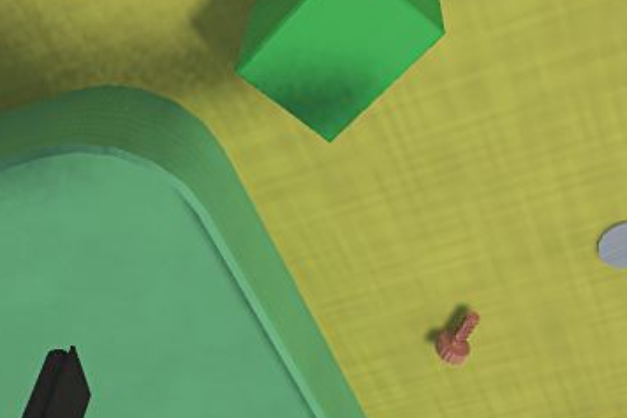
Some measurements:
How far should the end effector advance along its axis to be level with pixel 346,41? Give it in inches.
4
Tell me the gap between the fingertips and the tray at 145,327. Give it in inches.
10
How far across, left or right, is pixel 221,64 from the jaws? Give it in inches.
left 2
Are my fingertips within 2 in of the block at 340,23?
No.
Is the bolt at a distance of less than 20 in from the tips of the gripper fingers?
Yes.
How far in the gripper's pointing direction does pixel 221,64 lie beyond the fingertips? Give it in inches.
6
